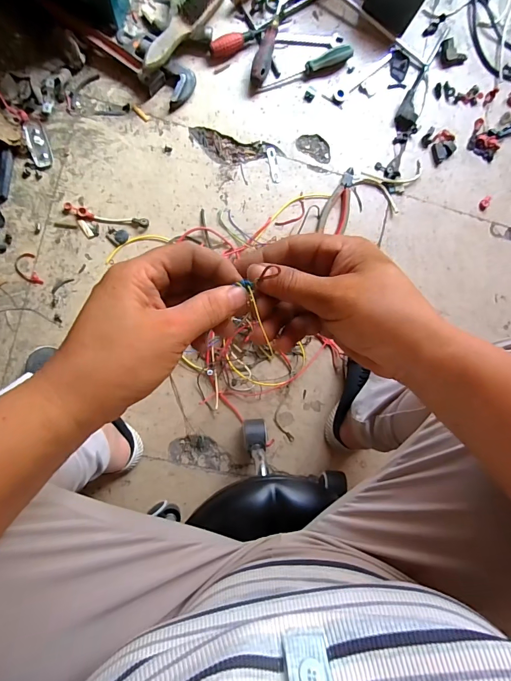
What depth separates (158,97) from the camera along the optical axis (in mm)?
662

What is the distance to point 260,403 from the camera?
2.225 ft

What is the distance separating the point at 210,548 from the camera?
381 mm

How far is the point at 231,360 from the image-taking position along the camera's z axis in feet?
2.144

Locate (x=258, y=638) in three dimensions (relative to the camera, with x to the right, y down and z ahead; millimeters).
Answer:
(2, 151, 186)

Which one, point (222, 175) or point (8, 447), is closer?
point (8, 447)

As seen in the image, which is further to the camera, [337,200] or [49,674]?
[337,200]

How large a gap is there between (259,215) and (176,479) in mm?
507

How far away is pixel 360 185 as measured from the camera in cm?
70.8

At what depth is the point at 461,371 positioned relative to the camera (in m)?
0.206

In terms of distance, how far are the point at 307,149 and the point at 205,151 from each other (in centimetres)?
19.4

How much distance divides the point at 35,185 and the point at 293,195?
456 mm

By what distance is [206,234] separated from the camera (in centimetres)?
66.5

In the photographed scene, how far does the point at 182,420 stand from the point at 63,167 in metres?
0.493

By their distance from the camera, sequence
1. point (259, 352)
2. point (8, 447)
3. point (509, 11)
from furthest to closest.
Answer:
point (509, 11) → point (259, 352) → point (8, 447)

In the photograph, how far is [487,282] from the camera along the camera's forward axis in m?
0.743

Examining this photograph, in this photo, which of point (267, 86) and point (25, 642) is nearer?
point (25, 642)

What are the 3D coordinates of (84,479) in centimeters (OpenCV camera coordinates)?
(-21.2, 17.3, 45.6)

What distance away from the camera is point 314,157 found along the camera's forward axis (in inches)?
27.66

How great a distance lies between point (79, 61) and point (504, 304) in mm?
913

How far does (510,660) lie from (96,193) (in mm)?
743

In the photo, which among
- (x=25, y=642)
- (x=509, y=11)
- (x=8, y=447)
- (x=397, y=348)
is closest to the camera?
(x=8, y=447)

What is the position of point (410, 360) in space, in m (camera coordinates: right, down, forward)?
(0.090, 0.012, 0.214)
